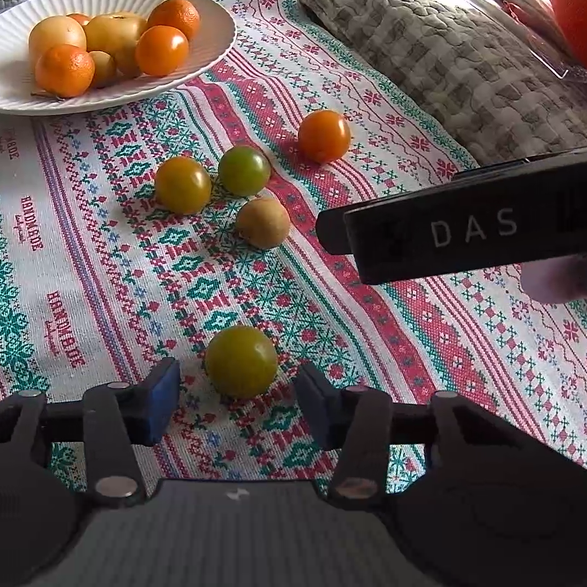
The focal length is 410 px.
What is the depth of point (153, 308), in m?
0.181
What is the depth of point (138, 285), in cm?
18.5
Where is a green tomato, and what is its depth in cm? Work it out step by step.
Pixel: (243, 170)
Edges: (218, 166), (270, 176)
Apparent span = √((270 − 218)² + (176 − 166)²) = 53 px
Real span ≈ 2.9 cm
Depth = focal length × real span / apparent span = 410 × 2.9 / 53 = 22.4 cm
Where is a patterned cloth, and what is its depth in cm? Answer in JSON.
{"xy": [85, 283], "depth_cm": 18.4}
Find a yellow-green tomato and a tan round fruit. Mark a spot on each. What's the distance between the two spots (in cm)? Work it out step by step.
Yellow-green tomato: at (183, 185), depth ≈ 20.0 cm
Tan round fruit: at (263, 223), depth ≈ 19.1 cm
Difference in the image plane ≈ 4.4 cm
Depth difference = 20.0 − 19.1 = 0.9 cm
Total distance = √(difference in the image plane² + depth difference²) = √(4.4² + 0.9²) = 4.5 cm
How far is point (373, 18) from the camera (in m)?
0.328
